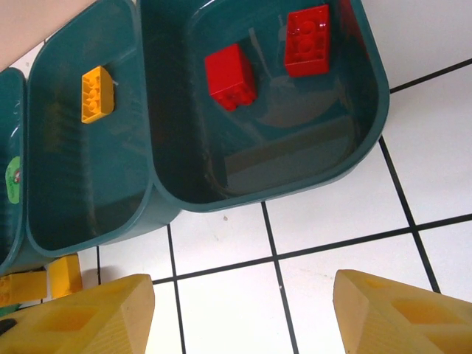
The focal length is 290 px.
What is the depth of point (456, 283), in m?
0.178
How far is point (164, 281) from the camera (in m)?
0.273
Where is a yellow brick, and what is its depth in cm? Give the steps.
Location: (64, 269)
Endpoints: (50, 278), (80, 273)
Size in the image = sqrt((80 - 50)^2 + (278 - 273)^2) = 30 px
Real size: about 3.5 cm
Distance = focal length * real size / size in the image = 290 * 3.5 / 30 = 33.8 cm
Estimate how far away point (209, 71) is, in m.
0.248
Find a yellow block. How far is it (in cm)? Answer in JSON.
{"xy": [97, 82], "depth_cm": 34.1}
